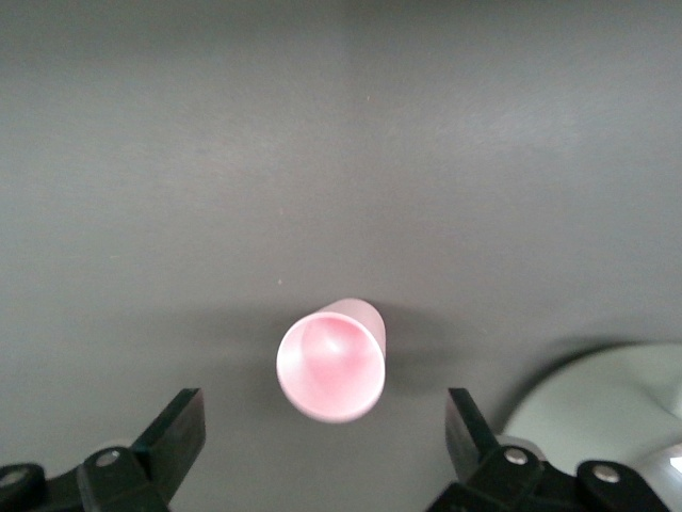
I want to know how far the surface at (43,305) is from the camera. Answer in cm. 40.9 cm
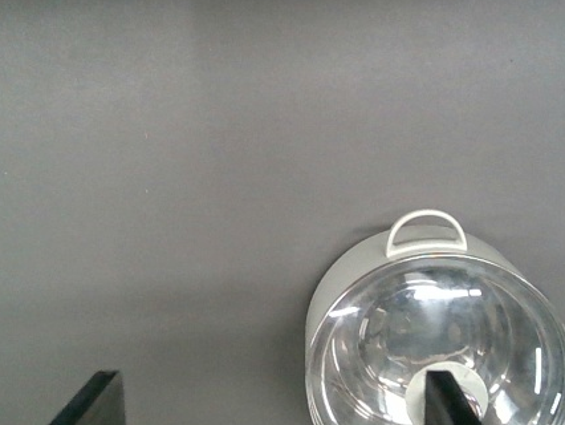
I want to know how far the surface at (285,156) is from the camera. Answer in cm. 57.2 cm
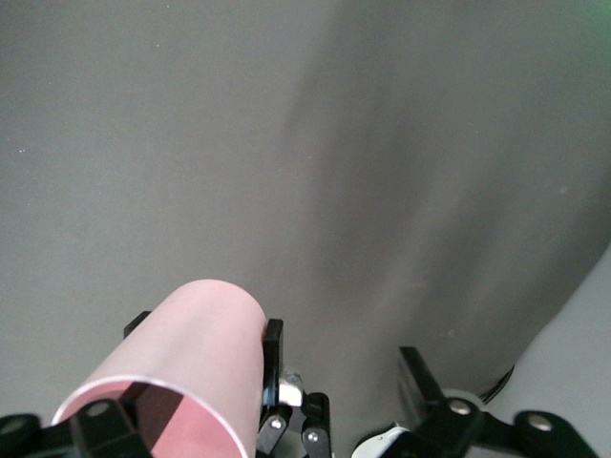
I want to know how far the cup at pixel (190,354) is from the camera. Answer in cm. 13.1 cm
